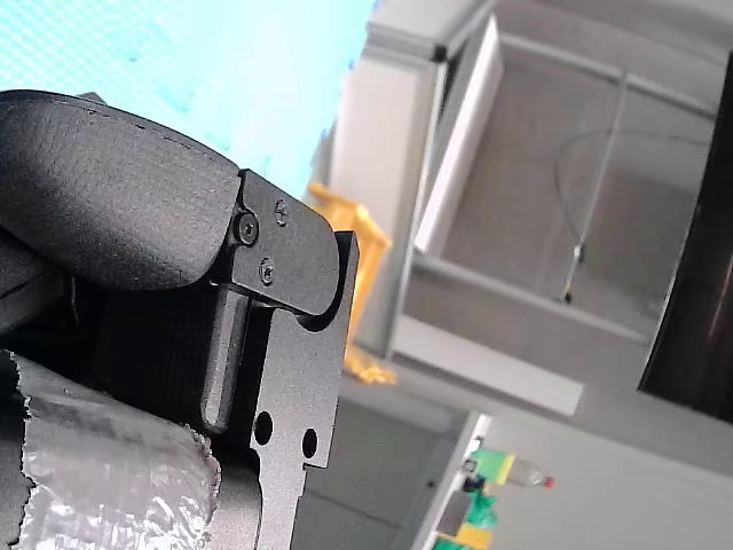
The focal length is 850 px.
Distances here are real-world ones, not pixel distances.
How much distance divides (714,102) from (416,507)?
45.41 inches

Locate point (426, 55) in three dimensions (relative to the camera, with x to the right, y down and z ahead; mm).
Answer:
(162, -304, 1339)

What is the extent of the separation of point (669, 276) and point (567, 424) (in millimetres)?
395

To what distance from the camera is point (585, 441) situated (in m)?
1.659

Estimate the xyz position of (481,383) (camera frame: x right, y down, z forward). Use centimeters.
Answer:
(33.5, 30.8, 178.9)

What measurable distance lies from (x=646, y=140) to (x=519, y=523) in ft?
2.949

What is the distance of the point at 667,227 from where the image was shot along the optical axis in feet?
5.682

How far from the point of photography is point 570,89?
1.842 m

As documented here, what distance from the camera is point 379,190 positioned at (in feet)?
5.515

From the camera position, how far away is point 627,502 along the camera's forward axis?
5.260 feet

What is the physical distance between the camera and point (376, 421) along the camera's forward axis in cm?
151.6

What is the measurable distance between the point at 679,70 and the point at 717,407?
794mm

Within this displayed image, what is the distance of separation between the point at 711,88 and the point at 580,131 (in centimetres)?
36.5

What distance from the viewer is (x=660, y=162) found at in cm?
175.8

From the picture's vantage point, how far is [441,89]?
4.710ft

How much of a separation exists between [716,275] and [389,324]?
715 millimetres

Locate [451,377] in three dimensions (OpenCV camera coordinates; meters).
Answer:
(0.272, 0.297, 1.810)

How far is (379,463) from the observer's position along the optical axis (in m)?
1.480
